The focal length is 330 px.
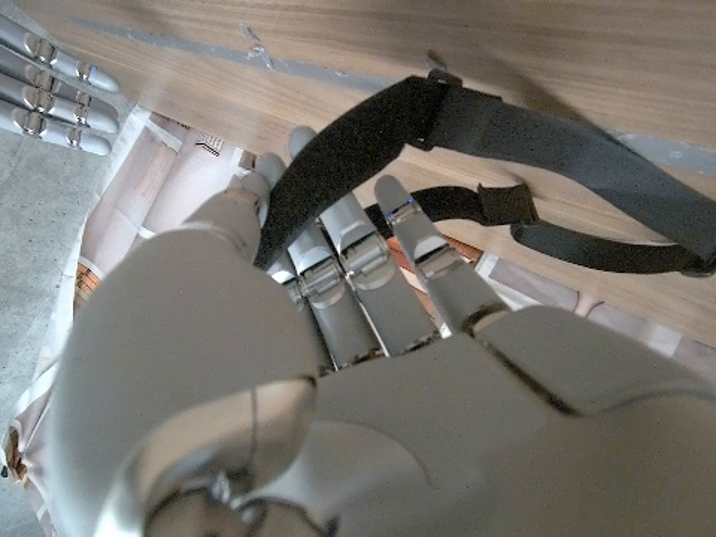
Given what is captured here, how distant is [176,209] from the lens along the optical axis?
68.0 centimetres

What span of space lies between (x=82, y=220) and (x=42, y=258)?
121mm

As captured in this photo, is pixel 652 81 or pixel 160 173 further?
pixel 160 173

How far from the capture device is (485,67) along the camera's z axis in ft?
0.669

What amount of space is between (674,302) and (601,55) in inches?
10.78

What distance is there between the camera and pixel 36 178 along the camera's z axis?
0.619 m

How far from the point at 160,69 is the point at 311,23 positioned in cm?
35.9

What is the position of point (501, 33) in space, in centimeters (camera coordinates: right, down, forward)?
(6.9, -10.7, 18.1)

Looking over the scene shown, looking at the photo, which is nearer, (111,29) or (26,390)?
(111,29)

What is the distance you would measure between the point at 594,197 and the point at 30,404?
111.6cm

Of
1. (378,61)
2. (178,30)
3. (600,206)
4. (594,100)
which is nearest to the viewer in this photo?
(594,100)

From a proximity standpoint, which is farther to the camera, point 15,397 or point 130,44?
point 15,397

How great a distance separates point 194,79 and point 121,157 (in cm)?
49.0

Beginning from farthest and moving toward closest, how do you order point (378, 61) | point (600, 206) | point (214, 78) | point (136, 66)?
point (136, 66) > point (214, 78) > point (600, 206) > point (378, 61)

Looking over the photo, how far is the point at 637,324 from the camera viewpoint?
0.416 m

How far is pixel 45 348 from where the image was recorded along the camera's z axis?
69.9 cm

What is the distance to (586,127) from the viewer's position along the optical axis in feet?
0.685

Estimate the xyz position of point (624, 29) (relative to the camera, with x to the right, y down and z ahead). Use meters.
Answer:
(0.106, -0.089, 0.157)

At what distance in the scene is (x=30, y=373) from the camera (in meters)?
0.748

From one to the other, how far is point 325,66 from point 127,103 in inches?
29.31

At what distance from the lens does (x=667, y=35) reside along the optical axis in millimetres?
153

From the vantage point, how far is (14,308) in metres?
0.664

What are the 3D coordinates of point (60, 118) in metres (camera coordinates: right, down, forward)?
(-0.263, -0.122, 0.259)
